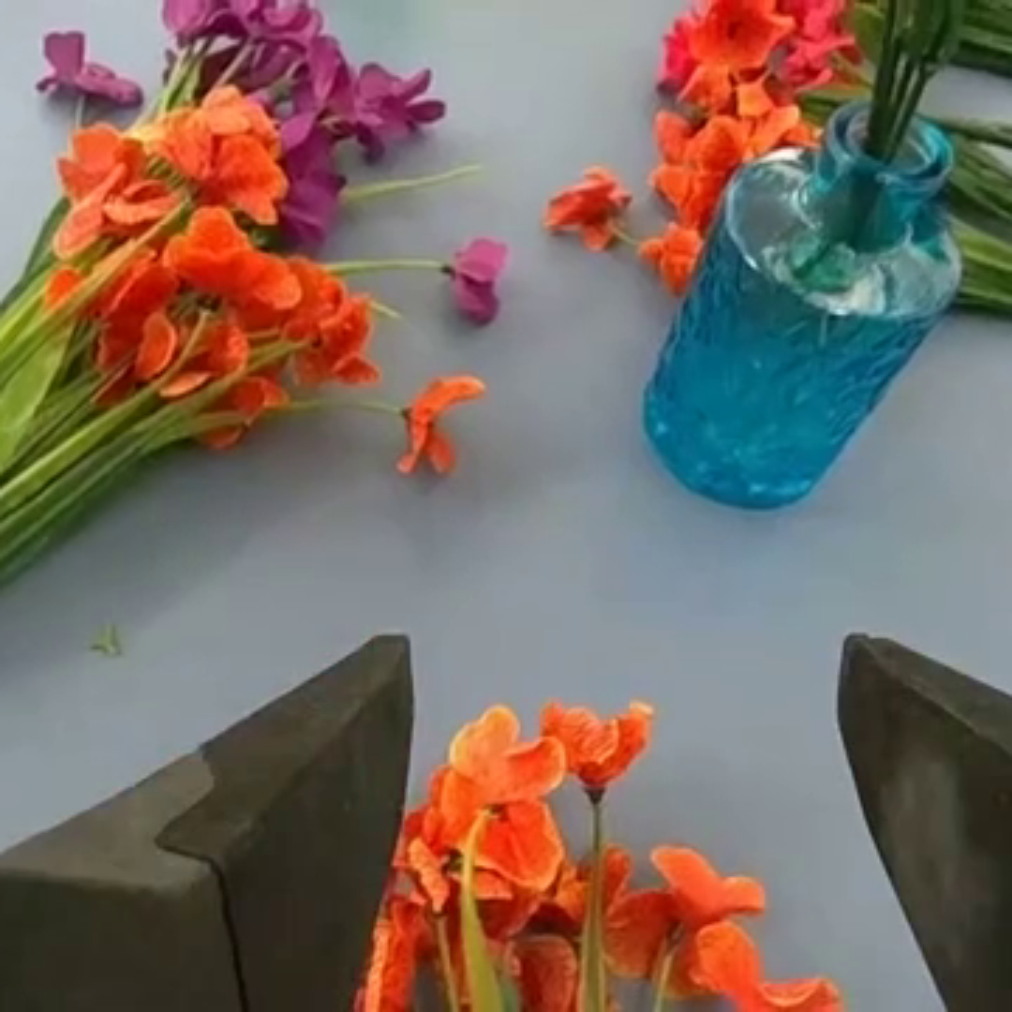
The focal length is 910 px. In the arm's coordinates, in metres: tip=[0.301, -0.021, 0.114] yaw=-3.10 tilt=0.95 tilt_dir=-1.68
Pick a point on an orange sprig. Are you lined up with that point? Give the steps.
Orange sprig: at (555, 886)
Spot straight below the gripper: (506, 857)
Offset right in the image ≈ 0.013 m
Offset up in the image ≈ -0.004 m
Image right, in the arm's axes = (cos(yaw), sin(yaw)) = (cos(-3.10), sin(-3.10)) = (-0.999, -0.042)
Image up, in the arm's axes = (-sin(yaw), cos(yaw)) = (0.042, -0.999)
Move = offset right · image right + offset up · image up = 0.013 · (-0.999, -0.042) + (-0.004) · (0.042, -0.999) = (-0.013, 0.003) m
Target = tip + move = (0.301, -0.021) + (-0.013, 0.003) = (0.288, -0.018) m
Distance to move = √((-0.013)² + 0.003²) = 0.013 m
Lined up (within 0.02 m)? 0.013 < 0.02, so yes
